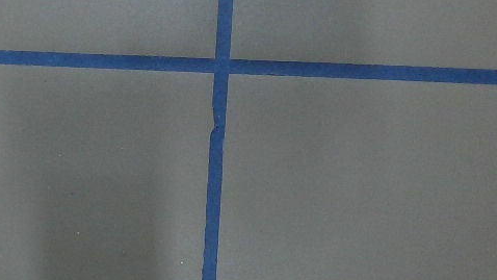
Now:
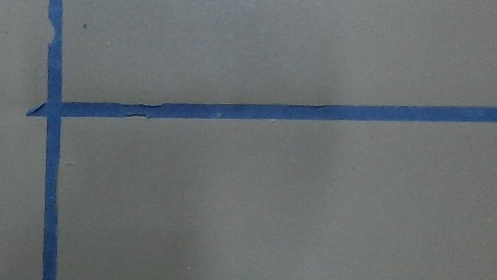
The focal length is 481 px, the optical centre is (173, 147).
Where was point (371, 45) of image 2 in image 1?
out of view
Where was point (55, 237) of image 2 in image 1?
out of view
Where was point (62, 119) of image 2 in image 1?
out of view
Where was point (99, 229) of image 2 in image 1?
out of view
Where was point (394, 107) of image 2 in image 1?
out of view
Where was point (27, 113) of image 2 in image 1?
out of view
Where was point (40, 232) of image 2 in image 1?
out of view
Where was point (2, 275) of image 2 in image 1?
out of view
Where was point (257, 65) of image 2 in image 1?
out of view
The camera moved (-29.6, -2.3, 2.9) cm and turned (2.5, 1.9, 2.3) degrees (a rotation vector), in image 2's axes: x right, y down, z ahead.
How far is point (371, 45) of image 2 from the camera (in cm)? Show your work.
Same point in image 1: out of view, so can't triangulate
Estimated depth ≈ 31.9 cm
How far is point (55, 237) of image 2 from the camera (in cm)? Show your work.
Same point in image 1: out of view, so can't triangulate
Estimated depth ≈ 33.1 cm
